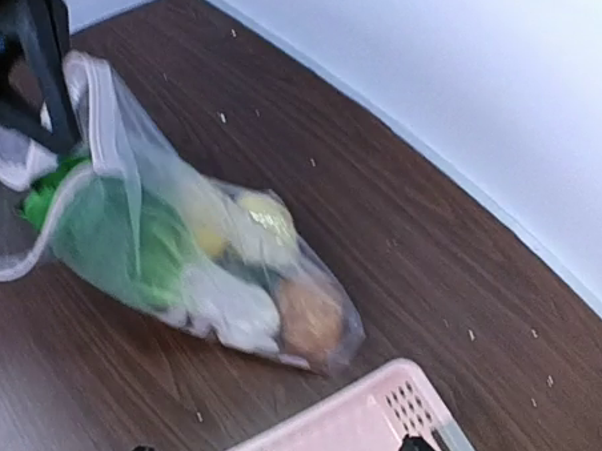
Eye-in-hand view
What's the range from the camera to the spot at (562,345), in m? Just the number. 0.452
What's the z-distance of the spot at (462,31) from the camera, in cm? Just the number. 48.3
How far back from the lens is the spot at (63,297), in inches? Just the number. 16.3
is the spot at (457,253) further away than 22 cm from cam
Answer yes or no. Yes
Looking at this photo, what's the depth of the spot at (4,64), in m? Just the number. 0.173
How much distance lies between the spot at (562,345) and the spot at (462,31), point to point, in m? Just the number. 0.384
